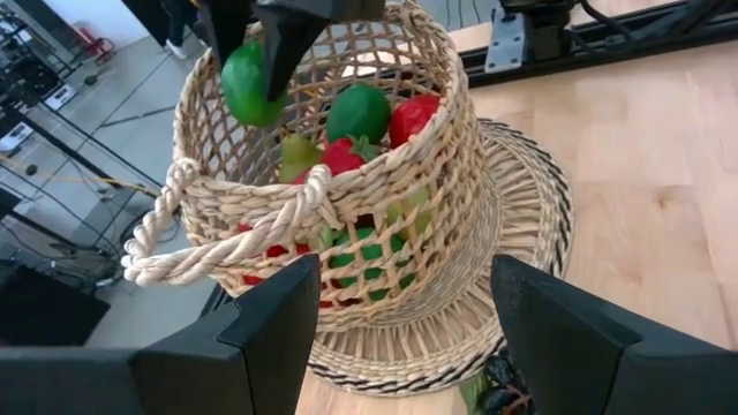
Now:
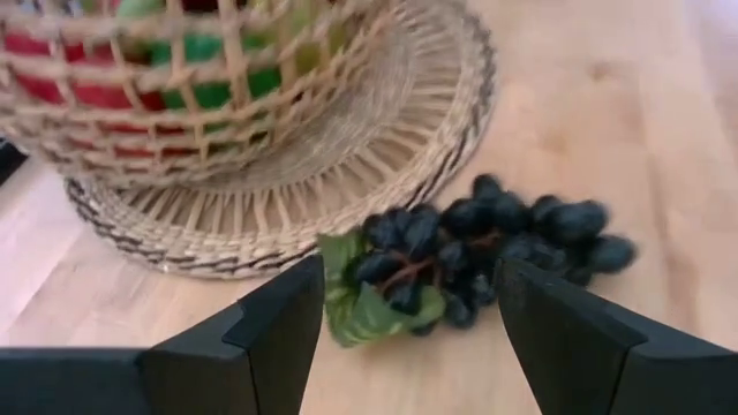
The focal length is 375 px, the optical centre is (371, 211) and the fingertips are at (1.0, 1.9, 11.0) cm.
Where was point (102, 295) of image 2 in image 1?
[309, 408]
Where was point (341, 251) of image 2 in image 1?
[473, 388]
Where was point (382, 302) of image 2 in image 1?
out of view
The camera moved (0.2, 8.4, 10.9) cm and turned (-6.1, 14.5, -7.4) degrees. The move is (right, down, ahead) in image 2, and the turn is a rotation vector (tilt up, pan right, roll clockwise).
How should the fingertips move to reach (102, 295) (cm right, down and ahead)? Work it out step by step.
In image 1: (309, 408)
Lens distortion: small
With the camera's turn undone = (309, 408) rotated by (6.1, -14.5, 7.4) degrees = (187, 358)
Shift in x = 187 - 102 = 85 px
Pixels from centre = 187 - 371 = -184 px
Depth = (focal length * move right - pixels from centre * move ahead) / shift = (375 * 0.2 - (-184) * 10.9) / 85 = (75 - (-2005.6)) / 85 = 2080.6 / 85 = 24.5 cm
Right of the camera: about -17.9 cm
Down from the camera: about 5.6 cm
Offset = (right, down, depth) - fingertips = (-17.9, 5.6, 24.5) - (1.0, 1.9, 11.0) = (-18.9, 3.7, 13.5) cm
Between the fingers? no
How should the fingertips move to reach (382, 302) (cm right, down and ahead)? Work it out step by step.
In image 1: out of view, so can't triangulate
Depth: about 16.1 cm
Right of the camera = (x - centre x) * depth / focal length = (382 - 371) * 16.1 / 375 = 0.5 cm
Down from the camera = (y - centre y) * depth / focal length = (302 - 211) * 16.1 / 375 = 3.9 cm
Offset = (right, down, depth) - fingertips = (0.5, 3.9, 16.1) - (1.0, 1.9, 11.0) = (-0.5, 2.0, 5.1) cm
Between the fingers? no
